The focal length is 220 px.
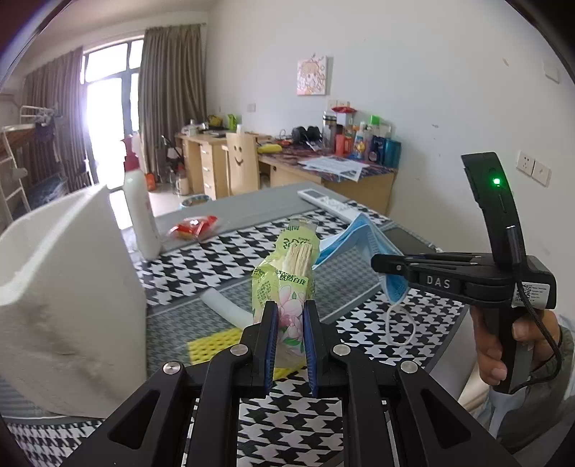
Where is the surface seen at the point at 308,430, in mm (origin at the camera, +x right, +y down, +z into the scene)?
(16, 153, 142)

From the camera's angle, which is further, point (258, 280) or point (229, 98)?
point (229, 98)

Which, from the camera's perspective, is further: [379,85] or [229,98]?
[229,98]

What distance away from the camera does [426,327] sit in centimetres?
23.2

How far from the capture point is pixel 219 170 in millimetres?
1699

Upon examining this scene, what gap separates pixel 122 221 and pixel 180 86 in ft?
7.711

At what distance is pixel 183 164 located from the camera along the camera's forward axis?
102.94 inches

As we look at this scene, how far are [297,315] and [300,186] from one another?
0.553m

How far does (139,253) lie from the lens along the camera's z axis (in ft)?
1.072

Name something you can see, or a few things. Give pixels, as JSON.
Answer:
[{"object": "white foam box", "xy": [68, 298]}]

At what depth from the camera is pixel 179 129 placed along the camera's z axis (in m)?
2.877

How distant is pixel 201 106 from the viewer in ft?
9.399

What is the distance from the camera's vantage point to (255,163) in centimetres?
102.0

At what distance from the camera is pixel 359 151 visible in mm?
1034

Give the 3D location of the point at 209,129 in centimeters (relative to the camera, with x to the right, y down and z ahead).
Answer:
(-103.8, -156.3, 242.8)

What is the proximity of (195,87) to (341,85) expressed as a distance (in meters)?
2.907

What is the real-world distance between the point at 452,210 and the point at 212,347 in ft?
3.691

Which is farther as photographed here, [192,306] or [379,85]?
[379,85]
